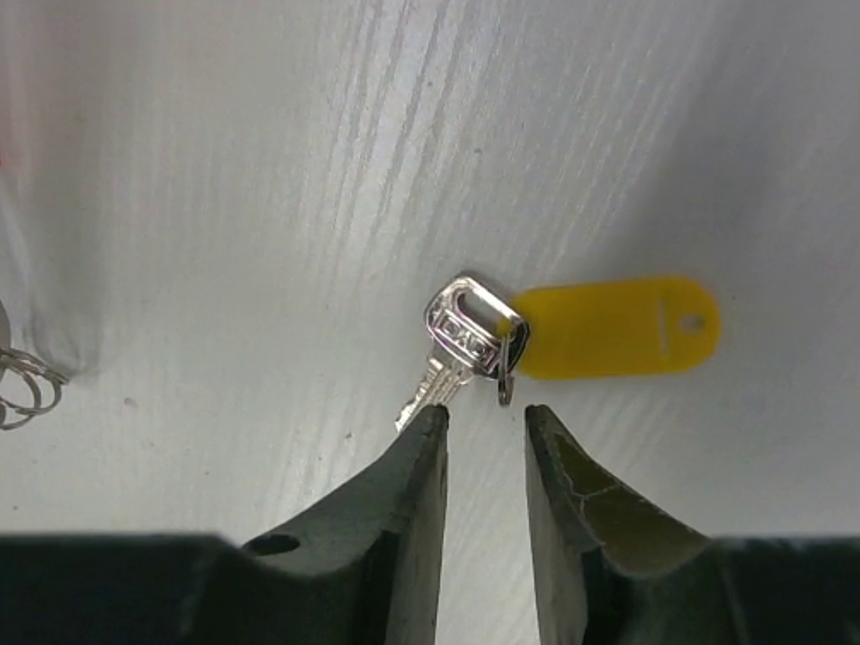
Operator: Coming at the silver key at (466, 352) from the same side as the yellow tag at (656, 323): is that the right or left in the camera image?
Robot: right
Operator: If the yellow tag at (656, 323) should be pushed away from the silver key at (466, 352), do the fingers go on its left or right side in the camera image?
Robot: left
